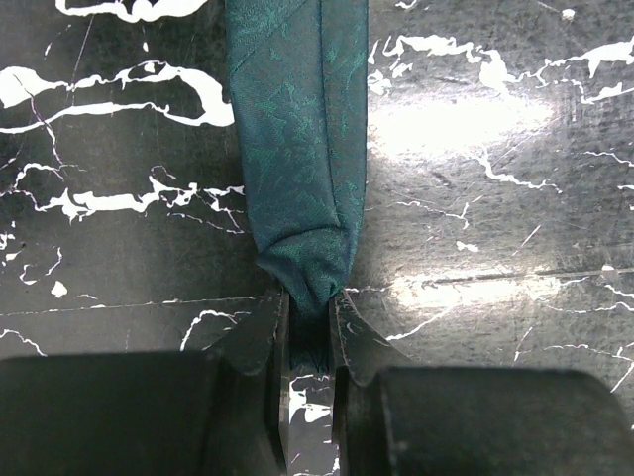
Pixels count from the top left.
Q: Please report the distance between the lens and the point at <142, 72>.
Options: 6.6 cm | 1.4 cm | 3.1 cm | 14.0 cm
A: 14.0 cm
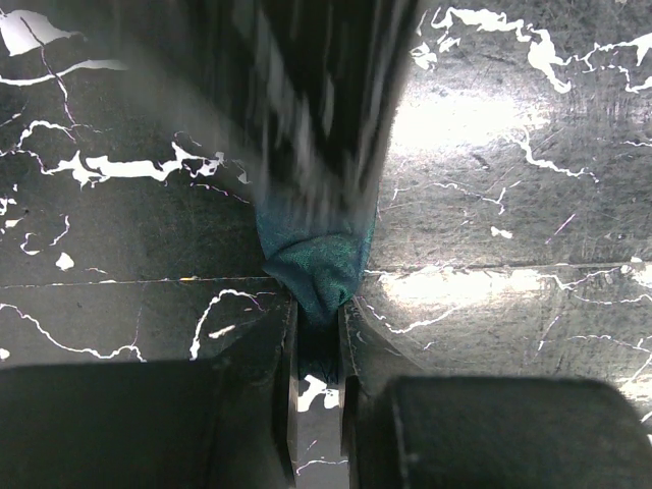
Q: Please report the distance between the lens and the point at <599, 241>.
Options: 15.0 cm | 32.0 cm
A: 15.0 cm
